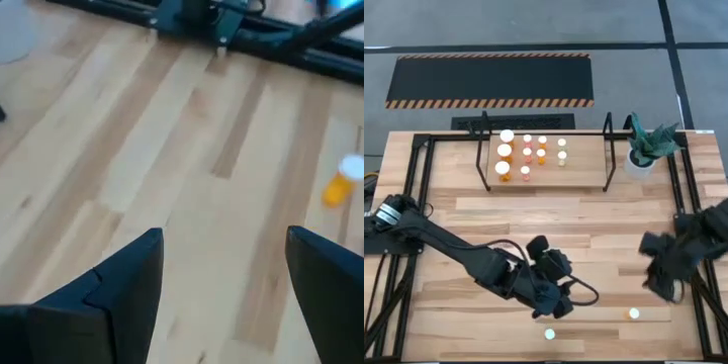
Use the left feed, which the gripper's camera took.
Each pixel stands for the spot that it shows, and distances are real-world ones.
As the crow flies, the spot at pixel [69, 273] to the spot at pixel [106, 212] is 7.1 centimetres.
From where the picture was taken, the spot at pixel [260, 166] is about 38.0 centimetres away.
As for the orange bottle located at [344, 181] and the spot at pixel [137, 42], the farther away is the spot at pixel [137, 42].
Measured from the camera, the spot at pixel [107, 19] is 52.4 centimetres away.
